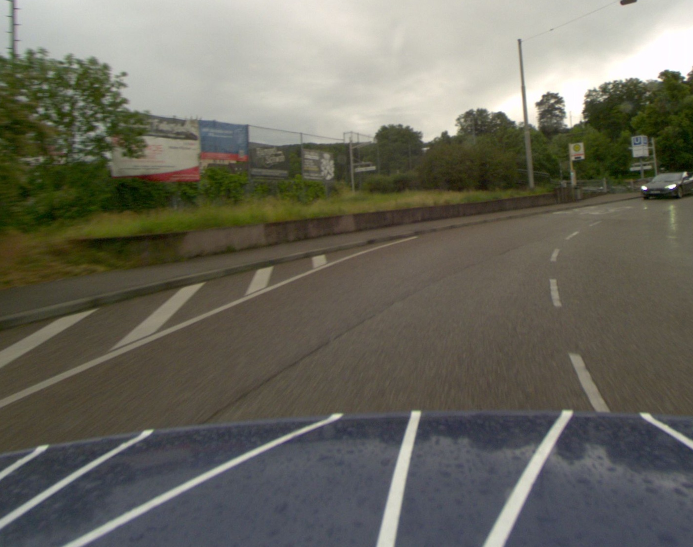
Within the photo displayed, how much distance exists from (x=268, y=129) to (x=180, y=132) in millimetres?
5388

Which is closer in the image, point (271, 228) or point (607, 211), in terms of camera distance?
point (271, 228)

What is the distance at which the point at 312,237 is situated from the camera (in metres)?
12.3

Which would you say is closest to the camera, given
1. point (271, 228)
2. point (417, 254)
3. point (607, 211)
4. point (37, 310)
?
point (37, 310)

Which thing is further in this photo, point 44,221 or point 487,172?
point 487,172

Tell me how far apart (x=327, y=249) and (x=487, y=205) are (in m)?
10.6

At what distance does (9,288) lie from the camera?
7792 millimetres

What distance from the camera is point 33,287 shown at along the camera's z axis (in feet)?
25.9

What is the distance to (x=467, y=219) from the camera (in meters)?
17.2

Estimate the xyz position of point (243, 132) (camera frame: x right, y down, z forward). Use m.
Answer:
(-5.35, -7.57, 24.02)

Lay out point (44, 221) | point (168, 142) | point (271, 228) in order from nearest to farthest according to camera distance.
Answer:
point (271, 228) → point (44, 221) → point (168, 142)

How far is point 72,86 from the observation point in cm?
1653

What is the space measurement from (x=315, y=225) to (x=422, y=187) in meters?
13.8

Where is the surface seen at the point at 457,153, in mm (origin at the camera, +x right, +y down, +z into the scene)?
(5818, -6124, 21836)

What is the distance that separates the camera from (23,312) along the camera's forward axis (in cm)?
645

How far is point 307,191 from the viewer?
2840cm

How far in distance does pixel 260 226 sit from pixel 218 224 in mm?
1101

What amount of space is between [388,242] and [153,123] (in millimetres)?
14283

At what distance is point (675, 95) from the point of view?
108ft

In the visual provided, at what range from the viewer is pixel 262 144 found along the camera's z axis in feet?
82.8

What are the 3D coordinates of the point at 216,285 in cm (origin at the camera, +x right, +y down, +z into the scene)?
(-200, 12, 778)

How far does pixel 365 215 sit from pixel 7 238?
8.46 metres

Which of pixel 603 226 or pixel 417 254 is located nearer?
pixel 417 254
